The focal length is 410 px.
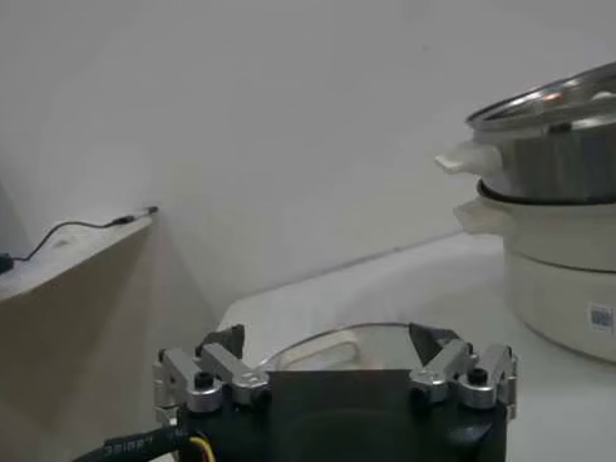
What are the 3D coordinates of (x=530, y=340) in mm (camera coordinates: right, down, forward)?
(220, 109, 405)

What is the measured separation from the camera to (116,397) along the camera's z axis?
2.922ft

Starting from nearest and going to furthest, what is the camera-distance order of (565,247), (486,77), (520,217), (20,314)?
(565,247) → (520,217) → (486,77) → (20,314)

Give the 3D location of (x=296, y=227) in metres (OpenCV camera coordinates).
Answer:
(-0.021, -0.006, 0.770)

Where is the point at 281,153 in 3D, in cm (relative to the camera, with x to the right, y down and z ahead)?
(-4.7, -13.7, 73.5)

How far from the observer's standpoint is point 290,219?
0.767 metres

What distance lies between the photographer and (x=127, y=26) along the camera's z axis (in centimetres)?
69.8

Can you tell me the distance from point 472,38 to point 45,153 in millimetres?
783

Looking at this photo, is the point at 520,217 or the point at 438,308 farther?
the point at 438,308

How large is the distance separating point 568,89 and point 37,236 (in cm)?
92.6

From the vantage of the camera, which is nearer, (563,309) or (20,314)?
(563,309)

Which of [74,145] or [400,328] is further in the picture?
[74,145]

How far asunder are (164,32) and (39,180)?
1.219ft

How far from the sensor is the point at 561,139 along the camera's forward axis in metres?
0.290

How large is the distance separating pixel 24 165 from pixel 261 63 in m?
0.493

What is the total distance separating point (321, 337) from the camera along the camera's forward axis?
0.538 metres

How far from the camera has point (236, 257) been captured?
79.2 cm

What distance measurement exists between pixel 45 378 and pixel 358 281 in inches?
28.69

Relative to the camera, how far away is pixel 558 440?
0.962ft

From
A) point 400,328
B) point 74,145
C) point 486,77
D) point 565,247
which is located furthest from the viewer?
point 74,145

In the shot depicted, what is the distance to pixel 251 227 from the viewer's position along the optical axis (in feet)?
2.544

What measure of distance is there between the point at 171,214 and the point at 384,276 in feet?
1.349

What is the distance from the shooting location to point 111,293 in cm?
82.9
